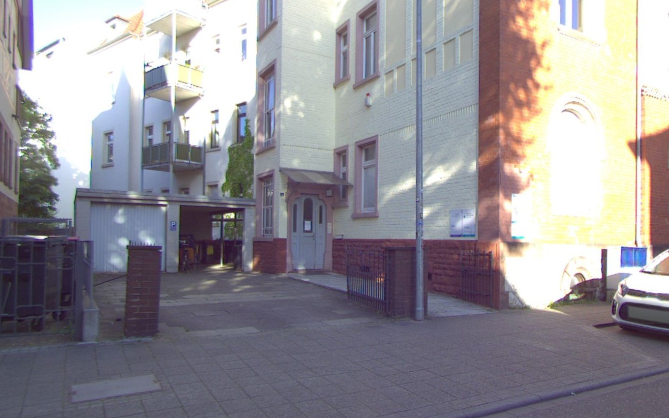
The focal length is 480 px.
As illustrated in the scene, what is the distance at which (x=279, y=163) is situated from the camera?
51.5 ft

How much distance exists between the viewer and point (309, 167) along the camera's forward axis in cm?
1614

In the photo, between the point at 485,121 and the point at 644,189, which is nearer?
the point at 485,121

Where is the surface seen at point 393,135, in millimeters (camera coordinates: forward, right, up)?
(13429, 1633, 1952)

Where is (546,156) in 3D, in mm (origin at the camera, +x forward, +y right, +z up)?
(10832, 4801, 1135)

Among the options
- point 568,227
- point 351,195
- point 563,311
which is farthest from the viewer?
point 351,195

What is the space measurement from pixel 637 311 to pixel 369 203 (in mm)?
8324

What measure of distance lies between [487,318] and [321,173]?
28.8 feet

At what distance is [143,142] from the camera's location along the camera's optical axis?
27.4 metres

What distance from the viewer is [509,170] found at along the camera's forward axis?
10.2m

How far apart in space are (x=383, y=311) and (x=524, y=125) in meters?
5.19

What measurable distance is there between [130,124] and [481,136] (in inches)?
1063

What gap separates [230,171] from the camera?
25.5 meters

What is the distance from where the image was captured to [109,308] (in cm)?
823

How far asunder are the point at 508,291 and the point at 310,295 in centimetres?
418

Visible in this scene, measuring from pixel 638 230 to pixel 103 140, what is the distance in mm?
32316

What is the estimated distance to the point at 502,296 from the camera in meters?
9.87

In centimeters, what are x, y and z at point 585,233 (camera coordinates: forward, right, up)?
(1144, 607, -58)

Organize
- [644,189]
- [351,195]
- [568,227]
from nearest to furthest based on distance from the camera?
[568,227], [644,189], [351,195]

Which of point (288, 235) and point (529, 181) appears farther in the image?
point (288, 235)

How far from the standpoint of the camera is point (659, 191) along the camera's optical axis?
42.0 ft

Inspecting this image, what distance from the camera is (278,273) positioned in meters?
14.1

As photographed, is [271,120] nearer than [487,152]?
No
